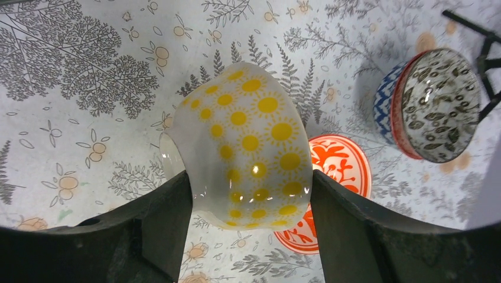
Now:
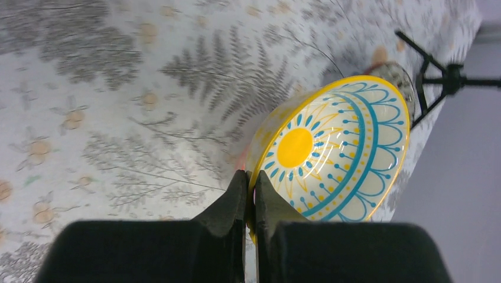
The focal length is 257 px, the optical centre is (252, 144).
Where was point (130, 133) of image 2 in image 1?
[155, 160]
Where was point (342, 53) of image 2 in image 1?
[379, 47]
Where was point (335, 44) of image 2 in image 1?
[369, 38]
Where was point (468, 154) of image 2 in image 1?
out of view
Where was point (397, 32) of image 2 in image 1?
[444, 12]
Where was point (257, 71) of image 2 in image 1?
[282, 79]
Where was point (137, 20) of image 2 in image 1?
[149, 45]
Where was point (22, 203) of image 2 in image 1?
hidden
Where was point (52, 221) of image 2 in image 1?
hidden
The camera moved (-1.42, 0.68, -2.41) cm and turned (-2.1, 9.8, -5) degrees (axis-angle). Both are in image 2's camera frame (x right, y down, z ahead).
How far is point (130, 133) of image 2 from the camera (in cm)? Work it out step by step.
Match in image 1: (155, 160)
Lens distortion: small
Without the rotation = (155, 160) rotated by (2.1, -9.8, 5) degrees = (100, 140)
Shift in x = 100 - 130 = -30 px
Pixels from centre = 100 - 252 = -152 px
Depth = (focal length × move right - pixels from centre × move ahead) / shift = (257 × (-1.42) - (-152) × (-2.41)) / (-30) = (-364.94 - 366.32) / (-30) = -731.26 / (-30) = 24.4 cm
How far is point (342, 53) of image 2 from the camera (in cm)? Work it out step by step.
Match in image 1: (379, 47)
Lens distortion: small
Without the rotation = (379, 47) rotated by (2.1, -9.8, 5) degrees = (337, 52)
Shift in x = 337 - 342 = -5 px, too small to triangulate
Depth by eye ≈ 34.9 cm
